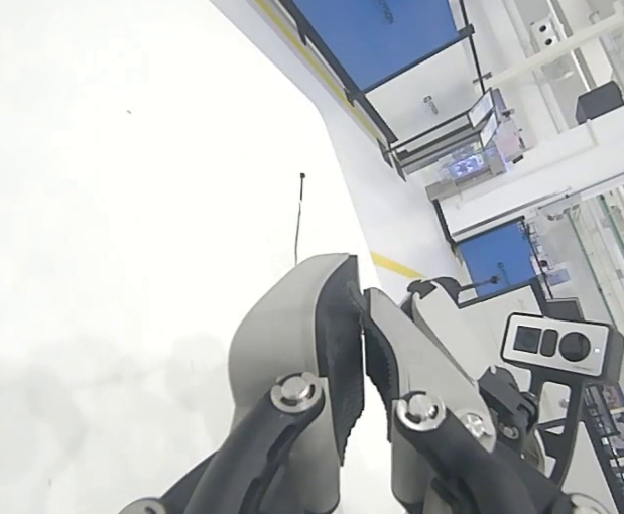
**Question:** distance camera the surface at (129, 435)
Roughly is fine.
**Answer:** 0.23 m

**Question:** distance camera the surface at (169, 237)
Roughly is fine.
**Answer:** 0.31 m

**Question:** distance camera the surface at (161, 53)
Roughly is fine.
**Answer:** 0.38 m

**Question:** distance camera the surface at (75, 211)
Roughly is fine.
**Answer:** 0.25 m

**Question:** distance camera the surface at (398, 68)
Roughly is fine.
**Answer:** 2.45 m

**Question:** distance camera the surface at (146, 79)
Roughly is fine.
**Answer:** 0.35 m

